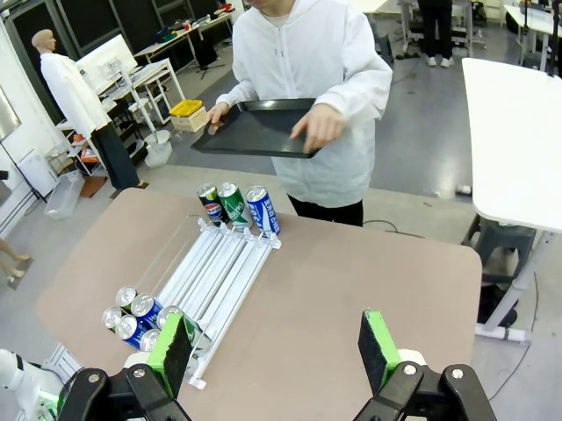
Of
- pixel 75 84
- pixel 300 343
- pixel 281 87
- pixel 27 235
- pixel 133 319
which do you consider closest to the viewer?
pixel 133 319

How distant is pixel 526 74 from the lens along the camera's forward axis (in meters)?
1.074

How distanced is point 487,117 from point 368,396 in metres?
0.973

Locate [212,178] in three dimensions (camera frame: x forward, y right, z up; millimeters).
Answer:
(2520, -562, 326)

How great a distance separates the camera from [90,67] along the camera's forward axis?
233.7 centimetres

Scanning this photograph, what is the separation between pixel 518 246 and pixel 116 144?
8.843 feet

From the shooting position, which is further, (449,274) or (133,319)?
(449,274)

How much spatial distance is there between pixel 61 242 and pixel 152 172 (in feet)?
3.651

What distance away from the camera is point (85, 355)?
0.656 m

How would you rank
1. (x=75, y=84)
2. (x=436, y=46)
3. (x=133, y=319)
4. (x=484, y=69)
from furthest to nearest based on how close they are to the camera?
1. (x=436, y=46)
2. (x=75, y=84)
3. (x=484, y=69)
4. (x=133, y=319)

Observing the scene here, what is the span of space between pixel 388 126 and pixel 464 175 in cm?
80.9

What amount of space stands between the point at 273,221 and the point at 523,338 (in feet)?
4.382

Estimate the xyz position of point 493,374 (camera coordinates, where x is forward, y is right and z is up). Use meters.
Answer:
(1.100, 0.960, -0.707)

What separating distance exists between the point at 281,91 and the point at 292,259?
405 millimetres

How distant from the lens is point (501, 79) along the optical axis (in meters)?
1.069

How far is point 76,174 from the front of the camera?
2867 mm

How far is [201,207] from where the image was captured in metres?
0.926

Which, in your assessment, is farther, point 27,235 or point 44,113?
point 44,113

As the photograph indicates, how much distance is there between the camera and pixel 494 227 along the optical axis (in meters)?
1.131

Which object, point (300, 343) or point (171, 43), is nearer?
point (300, 343)

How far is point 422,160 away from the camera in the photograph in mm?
2120

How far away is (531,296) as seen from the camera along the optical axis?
4.145 ft

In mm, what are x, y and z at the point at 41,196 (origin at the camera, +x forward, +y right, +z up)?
(3215, -3016, 289)
